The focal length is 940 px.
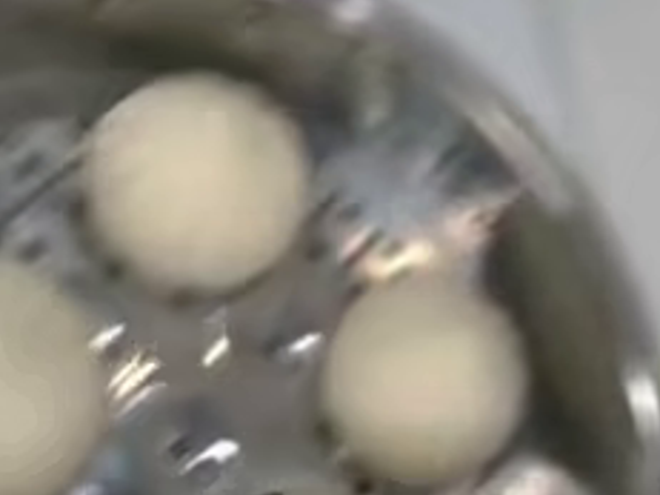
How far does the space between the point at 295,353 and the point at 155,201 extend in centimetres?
7.3

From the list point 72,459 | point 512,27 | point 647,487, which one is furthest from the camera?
point 512,27

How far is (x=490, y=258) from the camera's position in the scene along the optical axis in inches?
14.70

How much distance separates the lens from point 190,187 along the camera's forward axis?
1.046 ft

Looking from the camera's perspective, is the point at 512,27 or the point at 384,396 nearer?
the point at 384,396

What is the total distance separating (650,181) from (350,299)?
33.8 cm

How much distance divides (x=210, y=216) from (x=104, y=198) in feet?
0.12

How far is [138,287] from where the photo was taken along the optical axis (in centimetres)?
33.2

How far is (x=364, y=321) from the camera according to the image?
341 millimetres

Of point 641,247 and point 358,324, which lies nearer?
point 358,324

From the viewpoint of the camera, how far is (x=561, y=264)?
13.97 inches

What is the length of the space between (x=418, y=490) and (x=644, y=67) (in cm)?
41.4

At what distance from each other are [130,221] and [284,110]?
80mm

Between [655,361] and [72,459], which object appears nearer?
[72,459]

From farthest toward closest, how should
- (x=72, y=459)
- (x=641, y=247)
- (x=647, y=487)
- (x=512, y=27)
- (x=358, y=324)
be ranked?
(x=512, y=27) → (x=641, y=247) → (x=358, y=324) → (x=647, y=487) → (x=72, y=459)

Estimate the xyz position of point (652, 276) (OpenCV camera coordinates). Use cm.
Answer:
(21.5, 1.9, 60.8)

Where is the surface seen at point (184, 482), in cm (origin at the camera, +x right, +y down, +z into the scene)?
(-4.6, 7.6, 30.7)

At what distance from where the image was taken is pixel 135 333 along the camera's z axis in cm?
32.4

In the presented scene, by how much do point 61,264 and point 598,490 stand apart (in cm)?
20.3

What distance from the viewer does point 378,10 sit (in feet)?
1.12

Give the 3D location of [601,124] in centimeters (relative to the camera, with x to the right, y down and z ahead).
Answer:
(19.7, -8.9, 66.9)

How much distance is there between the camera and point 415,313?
34.0 centimetres

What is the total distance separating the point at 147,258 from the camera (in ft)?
1.06
